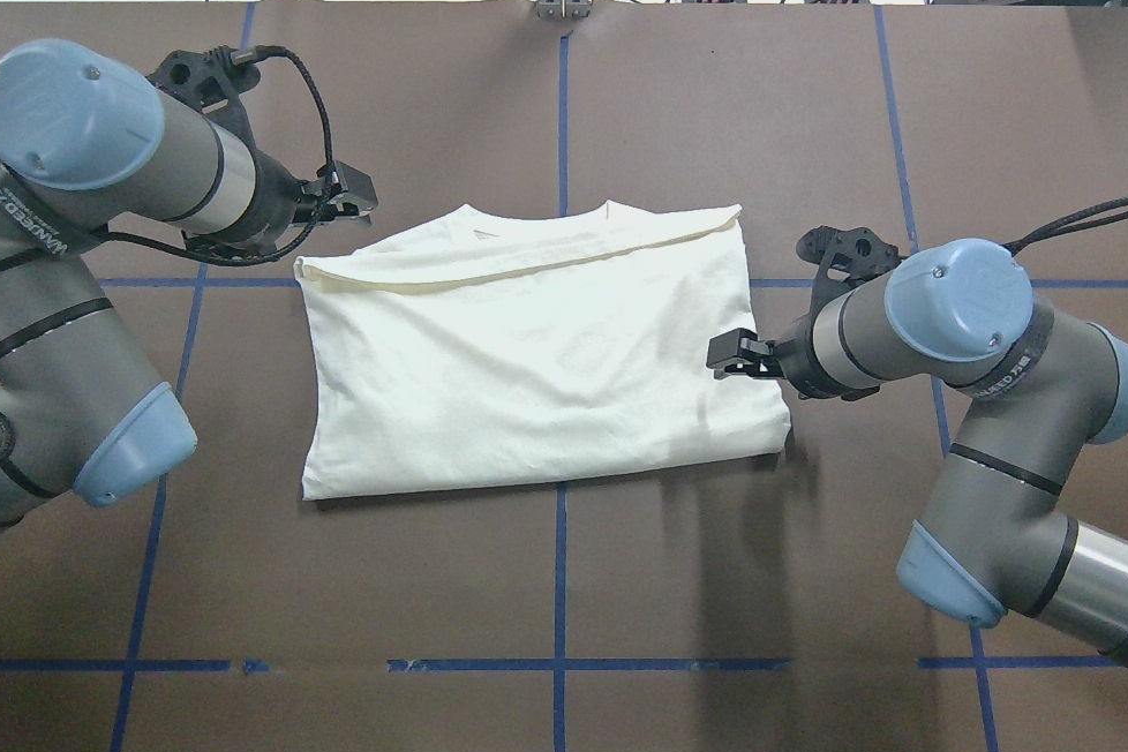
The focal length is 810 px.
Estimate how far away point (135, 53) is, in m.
1.004
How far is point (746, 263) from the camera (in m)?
0.892
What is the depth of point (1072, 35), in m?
1.028
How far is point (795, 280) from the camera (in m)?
0.899
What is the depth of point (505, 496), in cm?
81.6
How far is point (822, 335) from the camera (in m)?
0.620
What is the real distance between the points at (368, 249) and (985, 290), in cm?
64.0
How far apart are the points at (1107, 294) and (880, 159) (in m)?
0.292
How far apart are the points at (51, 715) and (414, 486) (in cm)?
38.0
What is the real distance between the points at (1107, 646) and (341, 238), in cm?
80.5
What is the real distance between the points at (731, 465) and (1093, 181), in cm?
57.0
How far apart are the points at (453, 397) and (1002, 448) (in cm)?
50.9
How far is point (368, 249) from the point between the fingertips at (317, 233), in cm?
17.0
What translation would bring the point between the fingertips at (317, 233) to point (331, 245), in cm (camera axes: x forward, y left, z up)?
18.0, 4.4, 2.0
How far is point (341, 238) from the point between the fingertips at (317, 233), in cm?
19.2
